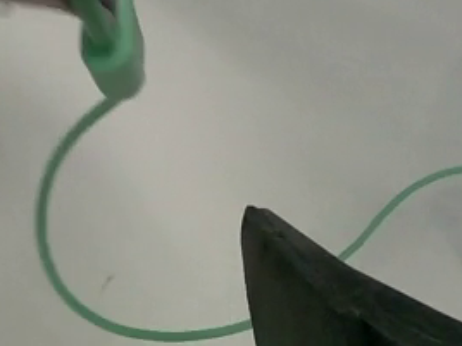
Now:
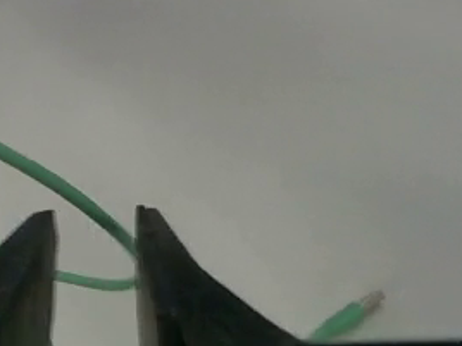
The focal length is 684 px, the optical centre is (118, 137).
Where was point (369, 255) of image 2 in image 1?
[313, 148]
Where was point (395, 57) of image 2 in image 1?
out of view
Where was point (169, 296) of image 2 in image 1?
on the gripper
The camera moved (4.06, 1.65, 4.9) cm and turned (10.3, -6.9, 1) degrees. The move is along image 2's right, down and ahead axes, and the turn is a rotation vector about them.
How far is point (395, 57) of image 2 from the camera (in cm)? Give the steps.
Same point in image 1: out of view, so can't triangulate
Depth by eye ≈ 38.9 cm
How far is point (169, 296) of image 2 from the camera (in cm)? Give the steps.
Same point in image 1: it moves with the camera, so can't triangulate
Depth by eye ≈ 9.3 cm
